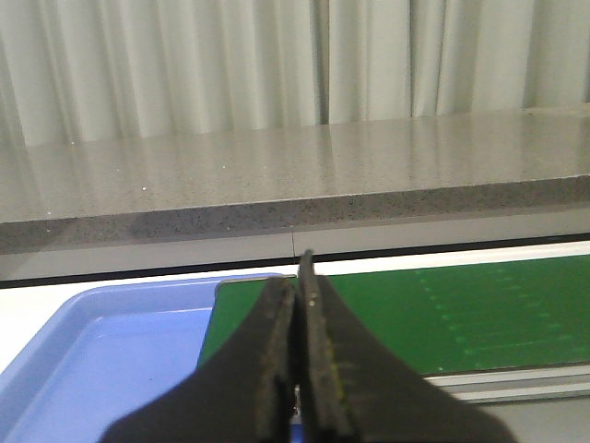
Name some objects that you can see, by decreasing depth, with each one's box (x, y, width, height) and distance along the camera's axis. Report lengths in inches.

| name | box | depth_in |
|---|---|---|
| white curtain | [0, 0, 590, 146] | 42.8 |
| blue plastic tray | [0, 277, 231, 166] | 18.0 |
| green board | [200, 256, 390, 118] | 14.1 |

